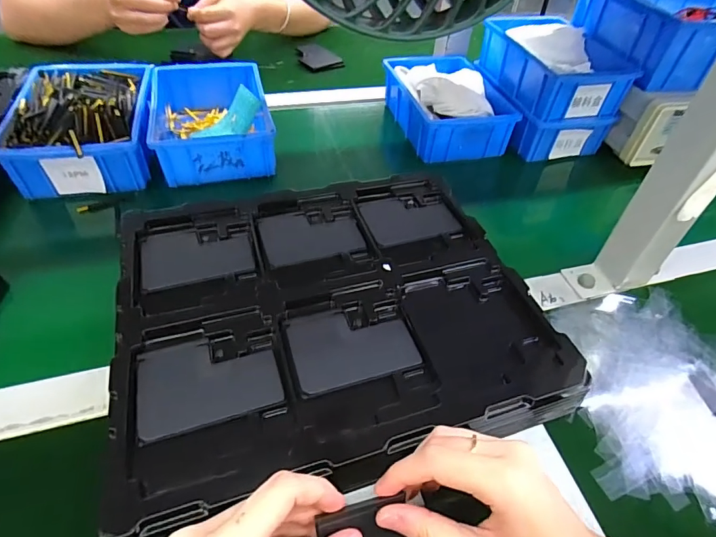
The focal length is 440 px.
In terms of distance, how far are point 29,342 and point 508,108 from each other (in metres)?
0.609

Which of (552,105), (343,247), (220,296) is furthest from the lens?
(552,105)

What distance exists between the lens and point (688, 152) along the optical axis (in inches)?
13.29

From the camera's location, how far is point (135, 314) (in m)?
0.341

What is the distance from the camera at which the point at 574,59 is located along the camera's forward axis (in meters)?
0.592

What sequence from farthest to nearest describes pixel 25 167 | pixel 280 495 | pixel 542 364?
pixel 25 167 → pixel 542 364 → pixel 280 495

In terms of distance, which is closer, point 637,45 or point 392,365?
point 392,365

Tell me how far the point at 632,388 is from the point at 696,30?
1.466ft

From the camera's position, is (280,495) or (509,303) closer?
(280,495)

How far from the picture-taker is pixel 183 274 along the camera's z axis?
38.4 cm

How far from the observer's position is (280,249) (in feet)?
1.330

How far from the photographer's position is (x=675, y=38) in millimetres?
519

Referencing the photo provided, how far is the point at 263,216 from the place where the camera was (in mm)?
432

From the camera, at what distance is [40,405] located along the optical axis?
33.3 cm

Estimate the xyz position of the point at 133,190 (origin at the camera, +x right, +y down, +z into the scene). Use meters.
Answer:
(-0.256, -0.089, 0.519)

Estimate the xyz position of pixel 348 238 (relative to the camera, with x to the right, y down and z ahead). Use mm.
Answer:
(-9, -29, 421)

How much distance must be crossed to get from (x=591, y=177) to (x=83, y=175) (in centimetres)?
67.3

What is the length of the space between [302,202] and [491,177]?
32.4cm

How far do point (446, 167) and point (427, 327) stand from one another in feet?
1.108

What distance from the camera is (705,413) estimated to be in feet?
1.138

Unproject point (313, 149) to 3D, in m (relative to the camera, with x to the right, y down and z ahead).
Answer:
(-0.060, -0.162, 0.604)

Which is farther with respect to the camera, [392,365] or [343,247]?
[343,247]

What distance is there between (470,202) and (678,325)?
1.071 ft
